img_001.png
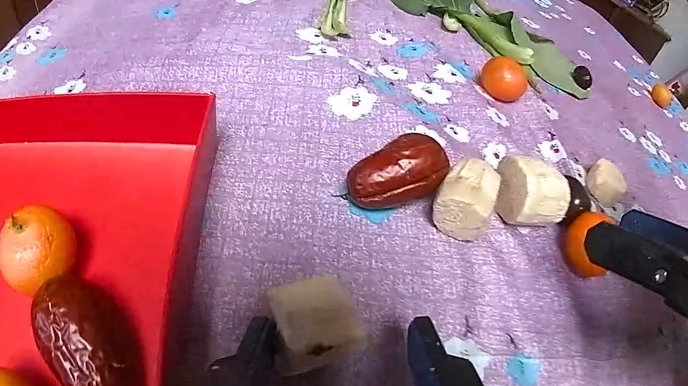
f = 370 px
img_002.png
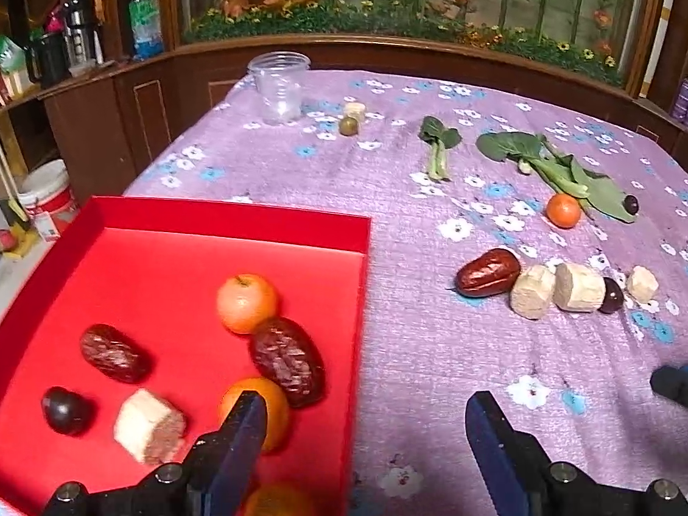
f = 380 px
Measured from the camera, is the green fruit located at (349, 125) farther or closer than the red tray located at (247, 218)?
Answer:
Farther.
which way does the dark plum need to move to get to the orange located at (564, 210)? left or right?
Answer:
Right.
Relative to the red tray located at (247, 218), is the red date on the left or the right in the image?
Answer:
Right.
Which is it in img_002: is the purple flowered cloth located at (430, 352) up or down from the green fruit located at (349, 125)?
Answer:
Down.
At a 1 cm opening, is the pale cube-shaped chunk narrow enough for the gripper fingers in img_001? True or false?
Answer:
False.
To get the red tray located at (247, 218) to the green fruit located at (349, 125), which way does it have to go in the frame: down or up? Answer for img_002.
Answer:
Up.
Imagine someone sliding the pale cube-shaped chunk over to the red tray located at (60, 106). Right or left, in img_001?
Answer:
Left.
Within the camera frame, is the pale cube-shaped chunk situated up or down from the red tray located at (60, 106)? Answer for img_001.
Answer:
Down.
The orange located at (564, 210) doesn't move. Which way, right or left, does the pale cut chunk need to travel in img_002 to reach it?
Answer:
Right.
